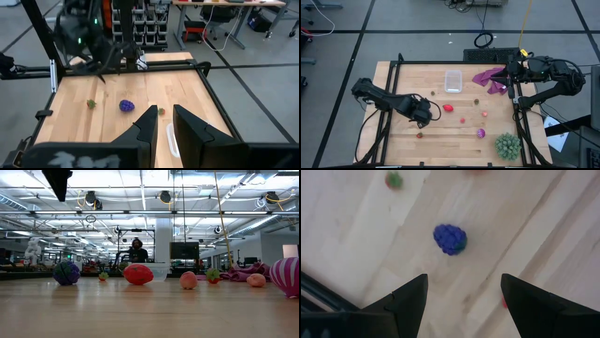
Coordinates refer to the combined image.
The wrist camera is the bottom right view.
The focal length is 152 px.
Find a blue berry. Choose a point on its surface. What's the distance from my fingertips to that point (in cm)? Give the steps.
Where the fingertips would meet: at (465, 282), depth ≈ 11.0 cm
Blue berry: at (449, 239), depth ≈ 23.9 cm
Forward = object depth − fingertip depth = 23.9 − 11.0 = 12.9 cm
Right of the fingertips ≈ -1.3 cm
Down from the fingertips ≈ -4.4 cm
Total distance = √(forward² + right² + down²) = √(12.9² + (-1.3)² + (-4.4)²) = 13.7 cm
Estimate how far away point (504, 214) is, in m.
0.262
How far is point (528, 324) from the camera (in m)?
0.076
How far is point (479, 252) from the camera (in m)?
0.278
